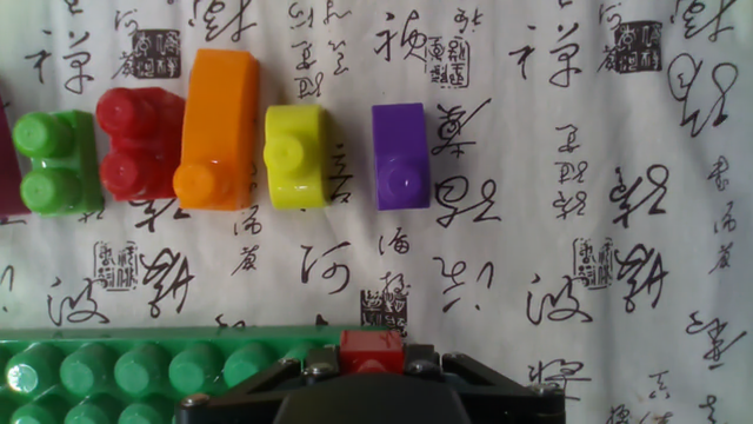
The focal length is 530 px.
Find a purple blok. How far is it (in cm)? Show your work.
Pixel: (401, 151)
Endpoints: (375, 158), (427, 155)
Size in pixels = √((427 − 375)² + (158 − 155)²) = 52 px
True size ≈ 2.9 cm
Distance from the camera = focal length × true size / size in pixels = 530 × 2.9 / 52 = 29.6 cm
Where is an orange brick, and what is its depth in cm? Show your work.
Pixel: (213, 174)
Endpoints: (184, 127), (253, 132)
Size in pixels = √((253 − 184)² + (132 − 127)²) = 69 px
True size ≈ 3.9 cm
Distance from the camera = focal length × true size / size in pixels = 530 × 3.9 / 69 = 30.0 cm
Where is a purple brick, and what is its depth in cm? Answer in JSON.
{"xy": [12, 204], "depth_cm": 32.0}
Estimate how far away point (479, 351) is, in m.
0.337
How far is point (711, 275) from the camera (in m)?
0.335
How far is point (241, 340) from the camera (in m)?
0.313
